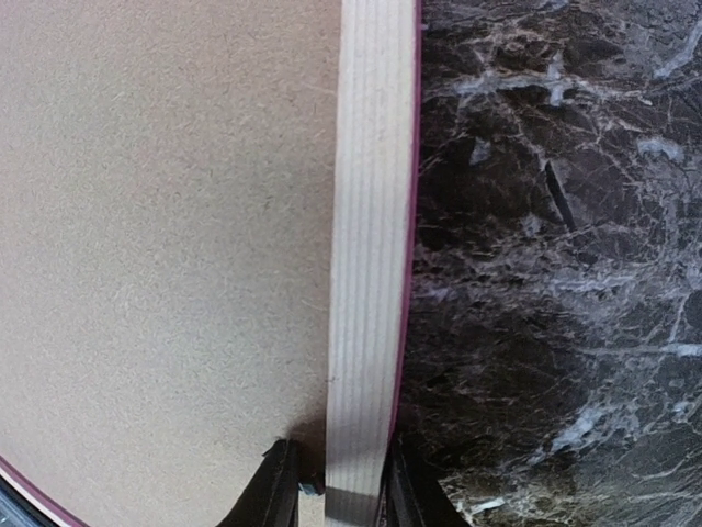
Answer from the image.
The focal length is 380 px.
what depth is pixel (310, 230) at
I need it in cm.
The range from the camera to pixel (310, 230) is 8 centimetres.
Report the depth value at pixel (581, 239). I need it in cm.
The distance from the camera to pixel (581, 239) is 8 centimetres.
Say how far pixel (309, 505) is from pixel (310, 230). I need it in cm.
As the crow flies, pixel (309, 505) to pixel (310, 230) is 9 centimetres.
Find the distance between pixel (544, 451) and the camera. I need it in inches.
Pixel (544, 451) has a depth from the camera of 3 inches.
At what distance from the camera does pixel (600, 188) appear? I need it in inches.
Looking through the camera, pixel (600, 188) is about 3 inches away.
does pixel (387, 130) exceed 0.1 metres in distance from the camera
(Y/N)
N
